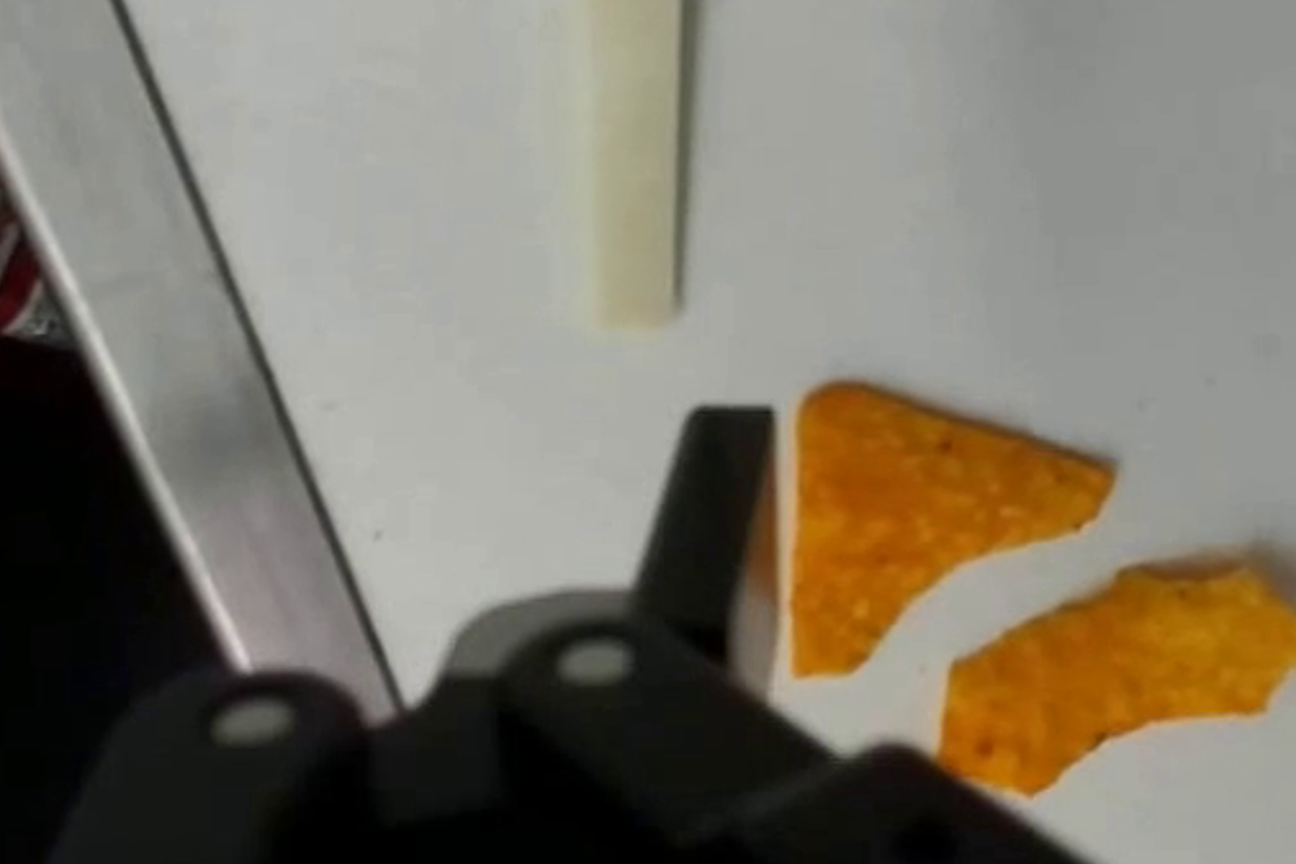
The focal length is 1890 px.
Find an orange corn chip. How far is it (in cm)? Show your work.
Location: (1179, 644)
Opposite edges: (943, 730), (1289, 607)
Size in pixels = √((1289 − 943)² + (730 − 607)²) = 367 px
Real size ≈ 5.2 cm
Distance = focal length × real size / size in pixels = 1890 × 5.2 / 367 = 26.8 cm
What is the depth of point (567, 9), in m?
0.206
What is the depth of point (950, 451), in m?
0.246
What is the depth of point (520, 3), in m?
0.204
